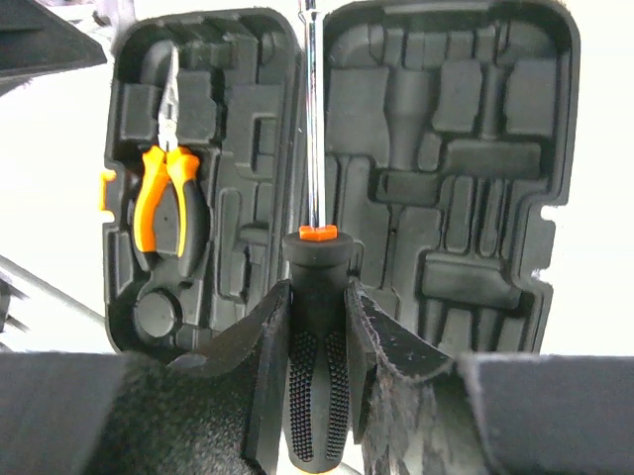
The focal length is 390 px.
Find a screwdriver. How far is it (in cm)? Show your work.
Pixel: (318, 251)
Opposite edges: (285, 236), (349, 236)
Apparent size = 349 - 285 = 64 px
Real size: about 2.2 cm
Depth = focal length * real size / apparent size = 390 * 2.2 / 64 = 13.4 cm
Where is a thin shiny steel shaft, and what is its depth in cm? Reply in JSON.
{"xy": [311, 17], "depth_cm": 12.3}
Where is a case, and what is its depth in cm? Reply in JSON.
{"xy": [452, 94], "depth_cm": 21.2}
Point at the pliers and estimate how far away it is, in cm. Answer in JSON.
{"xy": [168, 160], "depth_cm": 27.5}
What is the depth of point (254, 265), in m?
0.261
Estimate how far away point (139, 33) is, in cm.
27.3
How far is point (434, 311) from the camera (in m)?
0.225
